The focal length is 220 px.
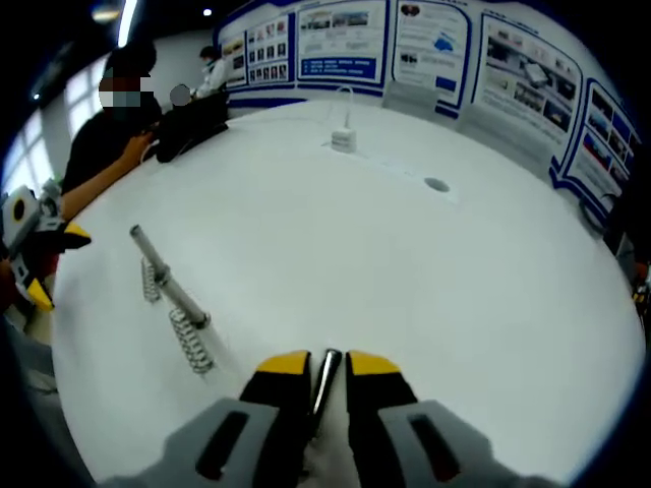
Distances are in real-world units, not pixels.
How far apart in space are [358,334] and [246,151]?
0.37 m

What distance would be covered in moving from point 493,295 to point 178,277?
11.50 inches

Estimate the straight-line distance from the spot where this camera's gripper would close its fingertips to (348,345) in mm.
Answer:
9

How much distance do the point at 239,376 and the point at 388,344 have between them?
0.10 meters

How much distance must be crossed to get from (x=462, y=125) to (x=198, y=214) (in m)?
0.90

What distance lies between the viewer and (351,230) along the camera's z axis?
0.20 m

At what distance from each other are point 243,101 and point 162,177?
377.3 centimetres

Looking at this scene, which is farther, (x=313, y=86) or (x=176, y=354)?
(x=313, y=86)

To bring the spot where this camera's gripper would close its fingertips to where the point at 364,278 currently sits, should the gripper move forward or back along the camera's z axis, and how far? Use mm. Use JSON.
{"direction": "forward", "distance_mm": 42}

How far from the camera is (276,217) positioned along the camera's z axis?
0.707ft

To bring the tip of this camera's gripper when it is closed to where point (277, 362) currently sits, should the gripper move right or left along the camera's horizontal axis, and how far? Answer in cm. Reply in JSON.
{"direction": "left", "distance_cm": 2.9}

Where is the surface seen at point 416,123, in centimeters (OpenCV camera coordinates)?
(30.0, -43.8, 59.4)

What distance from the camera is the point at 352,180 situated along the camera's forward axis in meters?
0.27

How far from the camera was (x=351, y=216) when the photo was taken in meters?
0.22

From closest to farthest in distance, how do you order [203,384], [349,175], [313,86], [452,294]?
[203,384]
[452,294]
[349,175]
[313,86]

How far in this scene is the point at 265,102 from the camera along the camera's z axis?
2.60m

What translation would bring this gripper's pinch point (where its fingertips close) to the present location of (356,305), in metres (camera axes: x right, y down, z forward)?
(0.016, -0.023, 0.025)

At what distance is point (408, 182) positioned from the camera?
278mm

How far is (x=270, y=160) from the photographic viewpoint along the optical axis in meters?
0.32

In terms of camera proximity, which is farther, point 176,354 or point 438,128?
point 438,128

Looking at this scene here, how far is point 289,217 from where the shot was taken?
216 mm

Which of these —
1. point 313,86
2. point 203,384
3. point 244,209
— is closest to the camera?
point 203,384

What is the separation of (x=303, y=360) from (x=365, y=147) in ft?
1.23

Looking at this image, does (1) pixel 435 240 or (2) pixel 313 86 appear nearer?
(1) pixel 435 240

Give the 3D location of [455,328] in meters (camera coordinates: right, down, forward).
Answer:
(0.096, 0.059, 0.135)

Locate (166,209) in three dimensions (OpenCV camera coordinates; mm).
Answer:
(-226, -58, 230)

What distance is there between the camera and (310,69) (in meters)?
1.84
